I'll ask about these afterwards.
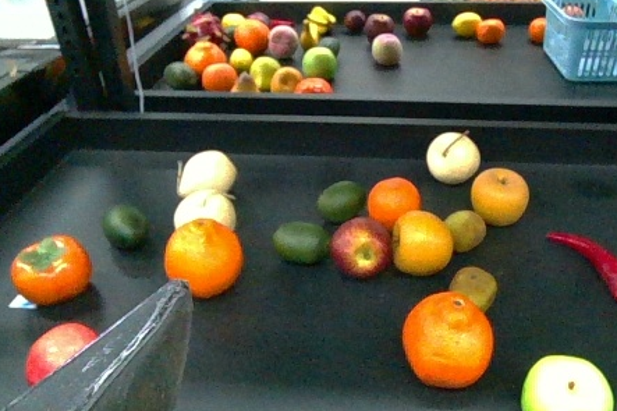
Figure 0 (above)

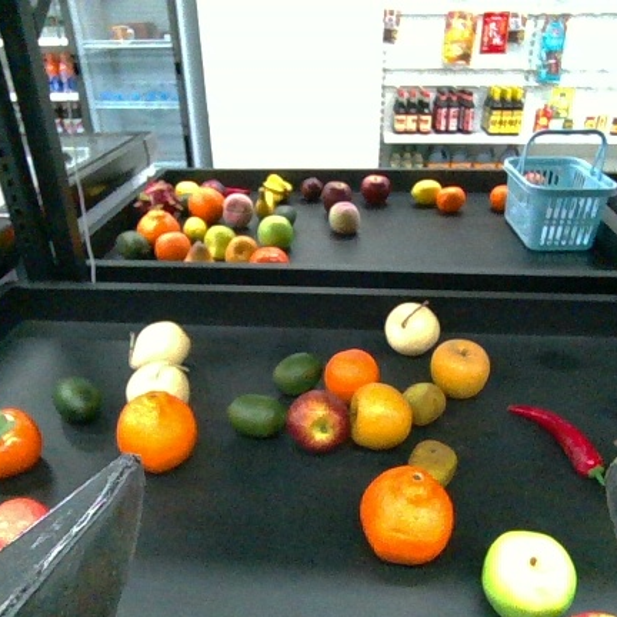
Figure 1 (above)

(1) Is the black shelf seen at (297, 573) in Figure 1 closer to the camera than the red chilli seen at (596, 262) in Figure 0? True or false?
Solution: True
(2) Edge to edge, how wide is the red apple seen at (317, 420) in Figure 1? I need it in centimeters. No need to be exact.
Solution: Approximately 8 cm
